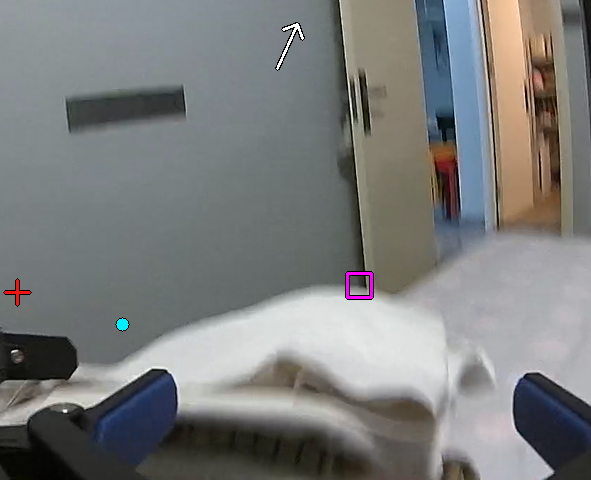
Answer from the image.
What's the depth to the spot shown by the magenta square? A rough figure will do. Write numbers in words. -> Two hundred thirty-four centimetres
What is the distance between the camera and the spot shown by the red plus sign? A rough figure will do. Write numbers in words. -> One hundred twenty-four centimetres
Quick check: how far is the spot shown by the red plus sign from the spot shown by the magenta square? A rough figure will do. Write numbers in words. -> One hundred forty-nine centimetres
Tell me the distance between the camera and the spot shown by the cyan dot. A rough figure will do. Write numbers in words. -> One hundred forty-nine centimetres
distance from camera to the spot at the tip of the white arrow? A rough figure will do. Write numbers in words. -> One hundred ninety-six centimetres
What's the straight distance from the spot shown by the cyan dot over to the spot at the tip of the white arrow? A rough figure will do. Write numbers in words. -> One hundred thirty centimetres
